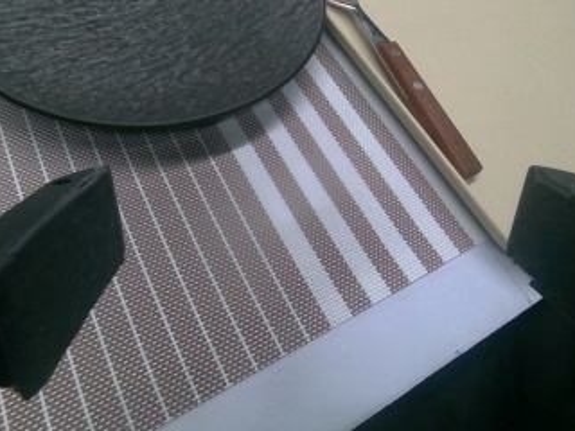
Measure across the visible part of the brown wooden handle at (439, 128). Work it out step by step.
Real size ~ 9.6 cm
Edges: (381, 45), (472, 175)
Apparent size = sqrt((472 - 381)**2 + (175 - 45)**2) = 159 px
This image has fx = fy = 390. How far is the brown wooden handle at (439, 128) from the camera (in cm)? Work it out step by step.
Distance = focal length * real size / apparent size = 390 * 9.6 / 159 = 23.5 cm
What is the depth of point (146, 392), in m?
0.15
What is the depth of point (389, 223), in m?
0.20
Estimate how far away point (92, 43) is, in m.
0.21
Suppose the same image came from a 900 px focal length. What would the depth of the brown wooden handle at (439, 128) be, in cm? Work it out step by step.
Distance = focal length * real size / apparent size = 900 * 9.6 / 159 = 54.3 cm
